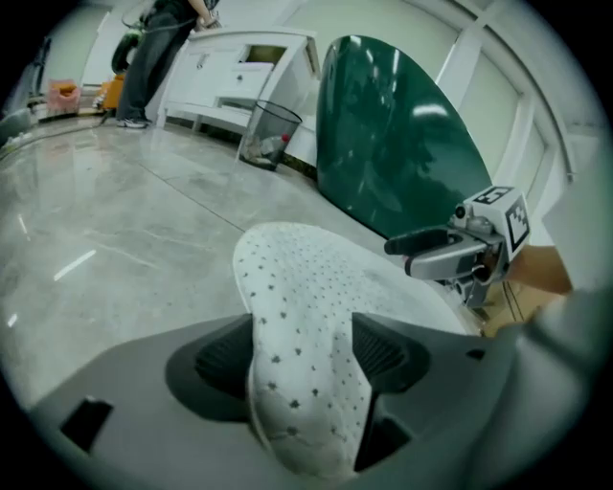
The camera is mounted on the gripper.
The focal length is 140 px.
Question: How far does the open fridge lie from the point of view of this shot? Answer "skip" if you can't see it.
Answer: skip

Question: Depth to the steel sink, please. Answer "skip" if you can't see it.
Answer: skip

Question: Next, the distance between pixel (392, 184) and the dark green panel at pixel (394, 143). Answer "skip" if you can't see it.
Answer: about 0.144 metres

